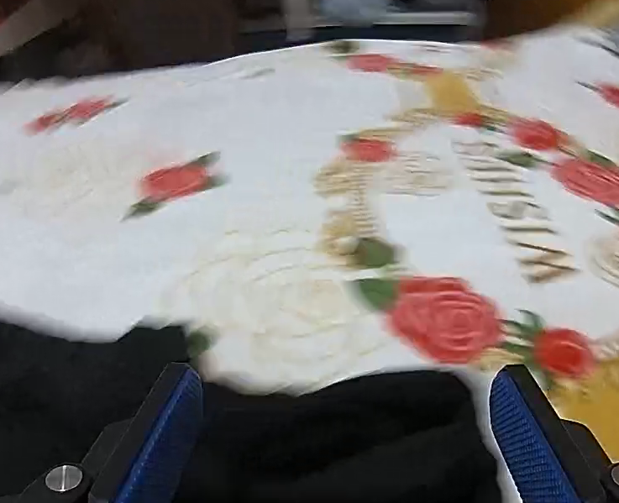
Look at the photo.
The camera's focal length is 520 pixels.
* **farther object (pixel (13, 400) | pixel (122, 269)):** Pixel (122, 269).
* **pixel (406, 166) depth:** 58.3cm.
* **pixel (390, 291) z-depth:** 42.9cm.
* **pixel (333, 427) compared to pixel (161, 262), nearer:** Pixel (333, 427).
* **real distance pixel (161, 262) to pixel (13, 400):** 21.1cm.
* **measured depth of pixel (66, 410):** 29.2cm.
